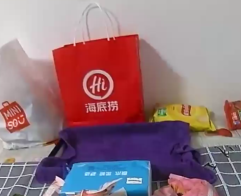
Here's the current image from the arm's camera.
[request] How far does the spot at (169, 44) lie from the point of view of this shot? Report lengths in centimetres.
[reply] 63.5 centimetres
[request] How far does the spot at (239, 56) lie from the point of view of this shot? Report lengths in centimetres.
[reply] 61.4 centimetres
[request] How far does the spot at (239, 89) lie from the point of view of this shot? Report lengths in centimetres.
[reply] 65.0 centimetres
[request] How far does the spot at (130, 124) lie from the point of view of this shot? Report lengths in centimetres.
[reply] 60.3 centimetres
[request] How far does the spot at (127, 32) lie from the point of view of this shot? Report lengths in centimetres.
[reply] 63.6 centimetres
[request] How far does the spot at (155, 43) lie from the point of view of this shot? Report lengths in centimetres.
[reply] 63.9 centimetres
